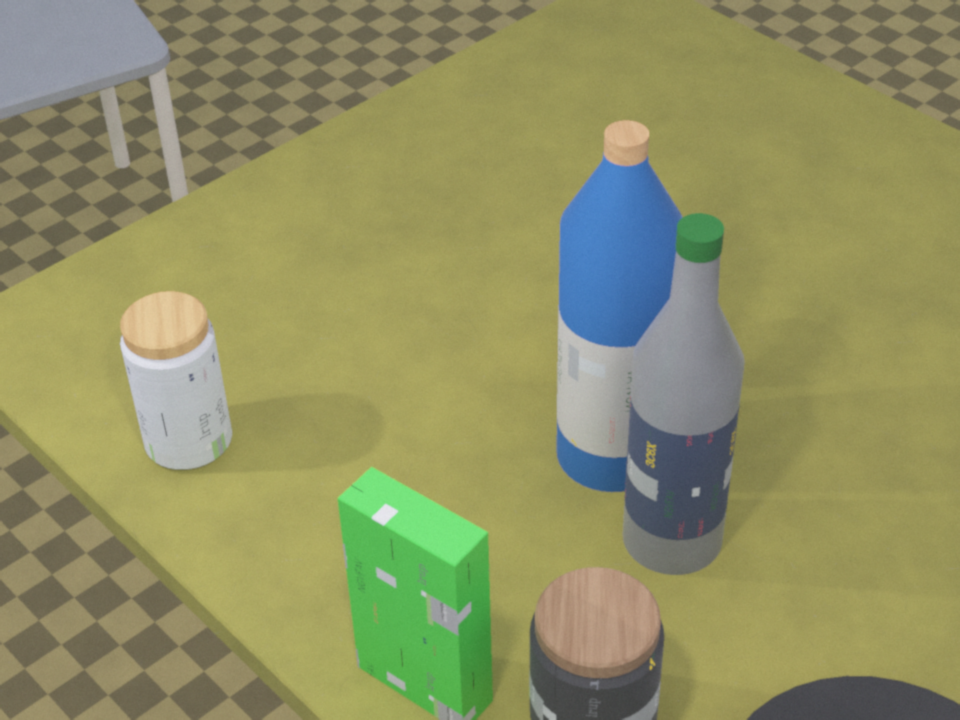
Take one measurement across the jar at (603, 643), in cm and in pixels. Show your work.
True span ≈ 8.7 cm
Edge pixels: (529, 643), (663, 643)
Apparent span = 663 − 529 = 134 px
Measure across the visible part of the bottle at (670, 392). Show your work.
True span ≈ 7.3 cm
Edge pixels: (631, 389), (739, 398)
Apparent span = √((739 − 631)² + (398 − 389)²) = 108 px
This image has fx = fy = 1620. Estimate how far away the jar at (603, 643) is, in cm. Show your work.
Distance from the camera = focal length × true span ÷ apparent span = 1620 × 8.7 ÷ 134 = 105.2 cm
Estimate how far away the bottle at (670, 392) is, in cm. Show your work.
Distance from the camera = focal length × true span ÷ apparent span = 1620 × 7.3 ÷ 108 = 109.5 cm
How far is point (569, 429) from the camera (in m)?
1.250
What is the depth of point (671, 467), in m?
1.133
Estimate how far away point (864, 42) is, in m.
3.394
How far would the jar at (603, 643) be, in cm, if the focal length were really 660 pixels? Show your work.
Distance from the camera = focal length × true span ÷ apparent span = 660 × 8.7 ÷ 134 = 42.9 cm
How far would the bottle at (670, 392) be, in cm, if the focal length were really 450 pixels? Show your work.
Distance from the camera = focal length × true span ÷ apparent span = 450 × 7.3 ÷ 108 = 30.4 cm
